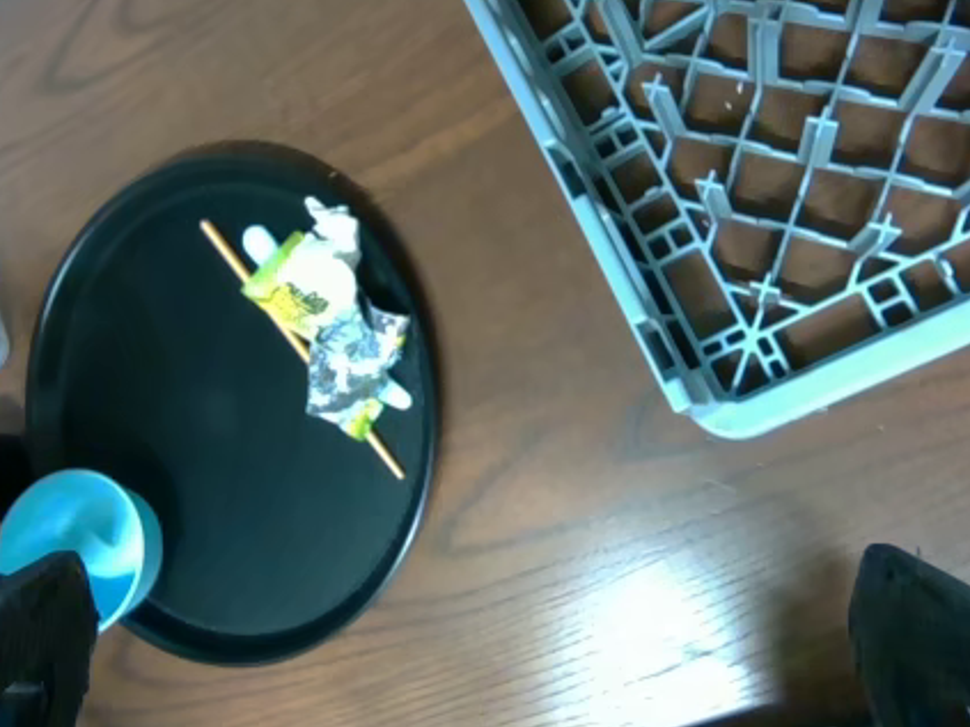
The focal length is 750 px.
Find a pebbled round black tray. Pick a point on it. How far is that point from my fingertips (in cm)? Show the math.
Where the fingertips would meet: pixel (470, 611), depth: about 9.5 cm
Pebbled round black tray: pixel (166, 386), depth: about 56.5 cm
Ahead = object depth - fingertip depth = 56.5 - 9.5 = 47.0 cm
Right of the fingertips: about -23.3 cm
Down from the fingertips: about 0.2 cm
Distance = sqrt(ahead^2 + right^2 + down^2) = sqrt(47.0^2 + (-23.3)^2 + 0.2^2) = 52.5 cm
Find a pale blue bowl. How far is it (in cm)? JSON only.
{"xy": [79, 514], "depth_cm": 55.3}
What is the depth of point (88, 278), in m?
0.588
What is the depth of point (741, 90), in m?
0.408
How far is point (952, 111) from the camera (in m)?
0.366
